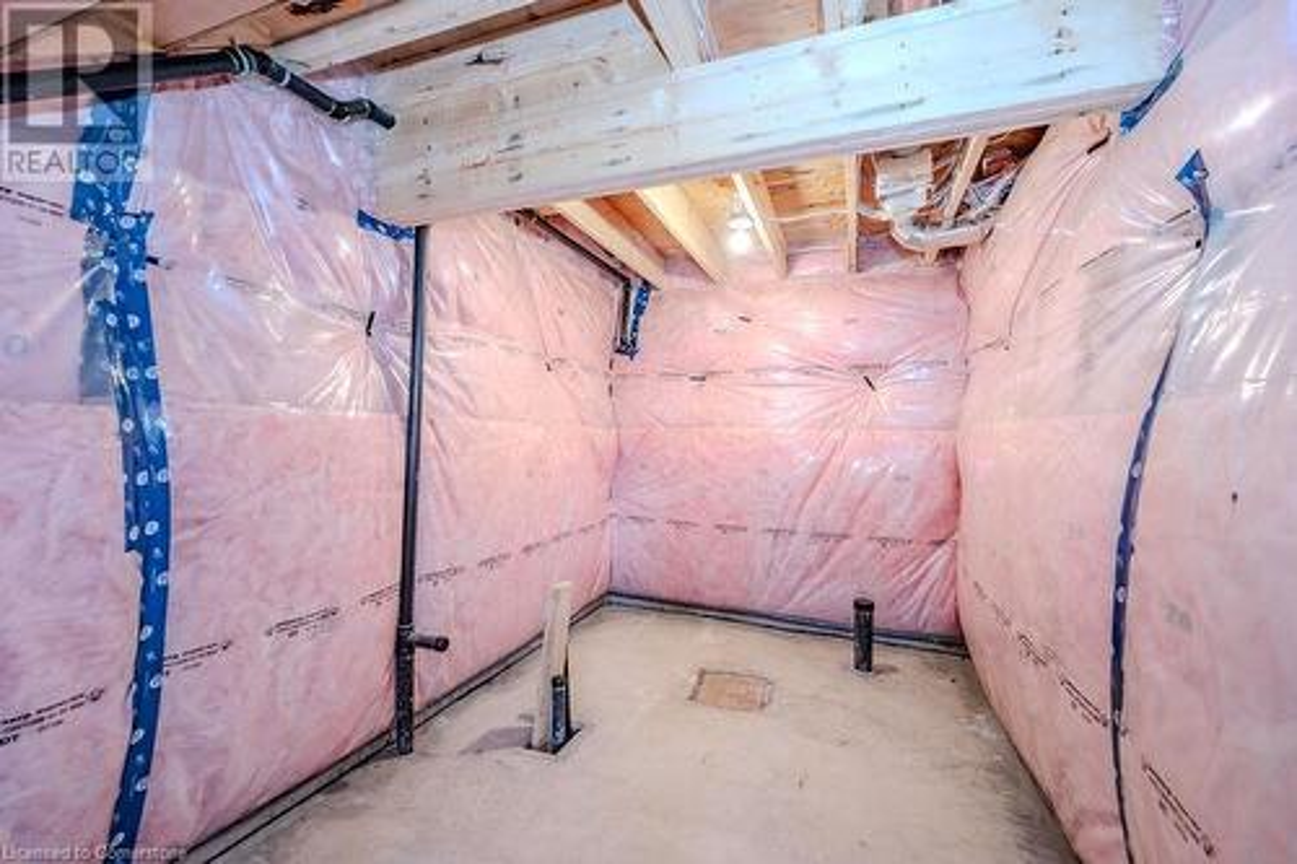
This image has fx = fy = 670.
Query: Estimate the distance that separates the blue seam tape at <133, 413> and the vertical black pipe at <411, 491>. [meters] Answer in a sentence.
Result: The distance is about 0.97 metres.
Query: What depth does the camera see the vertical black pipe at <411, 491> at in meters? Answer in a sentence.
Result: The depth is 2.61 metres.
Query: How long is the vertical black pipe at <411, 491> in meters? Tell me briefly.
Result: 2.02 metres or so.
